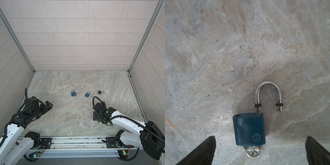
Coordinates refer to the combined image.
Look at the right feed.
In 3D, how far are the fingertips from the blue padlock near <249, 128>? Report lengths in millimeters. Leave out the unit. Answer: 19
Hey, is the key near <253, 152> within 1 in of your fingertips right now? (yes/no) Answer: no
